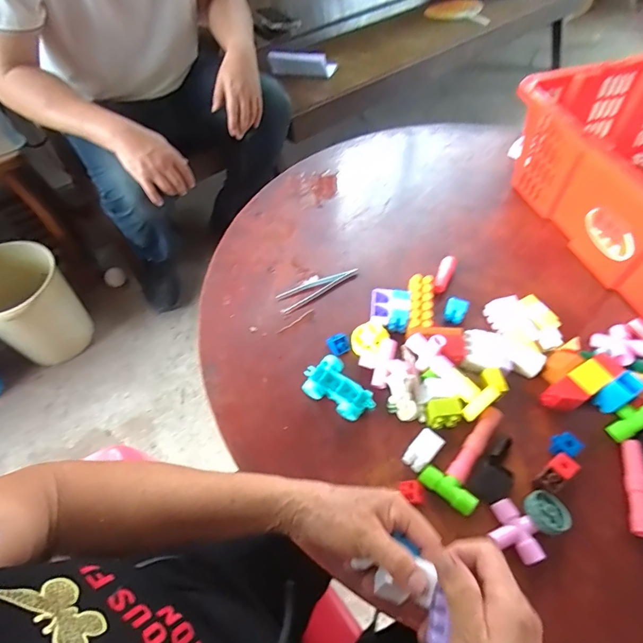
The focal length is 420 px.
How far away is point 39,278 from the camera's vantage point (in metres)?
1.11

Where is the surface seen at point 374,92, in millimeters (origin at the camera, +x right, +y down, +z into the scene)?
(182, -780, 1442)

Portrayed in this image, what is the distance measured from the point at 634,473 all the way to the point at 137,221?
0.95m

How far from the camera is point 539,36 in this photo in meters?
2.04

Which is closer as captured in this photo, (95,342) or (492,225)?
(492,225)

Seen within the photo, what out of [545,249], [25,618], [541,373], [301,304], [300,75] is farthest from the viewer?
[300,75]

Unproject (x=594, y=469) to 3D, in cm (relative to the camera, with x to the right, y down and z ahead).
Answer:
(29.3, 15.8, 45.3)

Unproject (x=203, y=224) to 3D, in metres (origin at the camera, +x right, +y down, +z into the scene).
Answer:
(-0.361, -0.297, 1.298)

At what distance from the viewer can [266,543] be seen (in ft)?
1.50

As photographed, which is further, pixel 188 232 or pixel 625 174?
pixel 188 232

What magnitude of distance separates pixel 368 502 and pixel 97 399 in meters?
1.01

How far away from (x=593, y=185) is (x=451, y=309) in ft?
0.84

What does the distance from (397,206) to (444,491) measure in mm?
451

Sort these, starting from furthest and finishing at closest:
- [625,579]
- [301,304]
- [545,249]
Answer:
[545,249], [301,304], [625,579]

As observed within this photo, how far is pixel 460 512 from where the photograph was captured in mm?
417

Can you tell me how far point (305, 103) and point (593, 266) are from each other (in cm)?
126.5

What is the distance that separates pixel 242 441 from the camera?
0.46m

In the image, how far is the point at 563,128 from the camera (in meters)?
0.59

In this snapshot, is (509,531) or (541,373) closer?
(509,531)

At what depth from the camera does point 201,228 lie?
4.266ft

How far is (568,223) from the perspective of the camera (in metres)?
0.64

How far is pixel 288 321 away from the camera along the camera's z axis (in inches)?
22.20

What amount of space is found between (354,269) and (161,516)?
1.306ft
